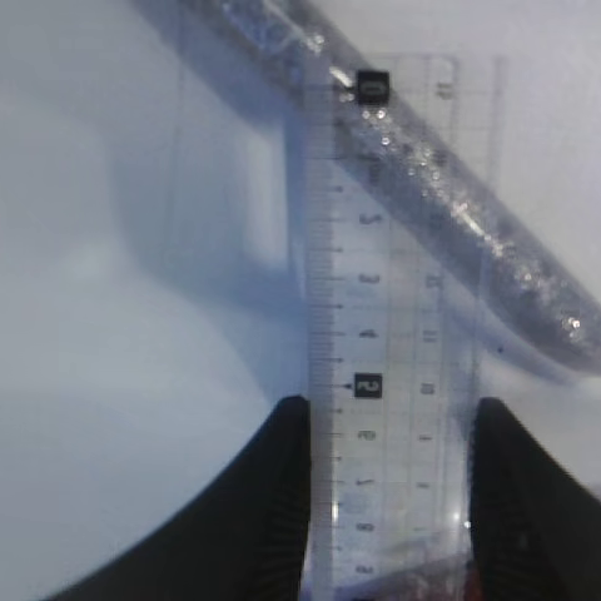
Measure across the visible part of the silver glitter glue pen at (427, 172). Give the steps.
Actual size ~ 1.5 cm
Opposite edges: (388, 211), (450, 150)
Size in pixels = sqrt((450 - 388)**2 + (211 - 150)**2) = 87 px
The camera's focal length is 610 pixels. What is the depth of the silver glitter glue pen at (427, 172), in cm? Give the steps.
Depth = focal length * actual size / size in pixels = 610 * 1.5 / 87 = 10.5 cm
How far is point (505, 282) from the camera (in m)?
0.11
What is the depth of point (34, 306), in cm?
12.0
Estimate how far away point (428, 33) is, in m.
0.10
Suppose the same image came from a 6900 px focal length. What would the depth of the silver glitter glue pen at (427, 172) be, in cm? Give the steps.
Depth = focal length * actual size / size in pixels = 6900 * 1.5 / 87 = 119.0 cm
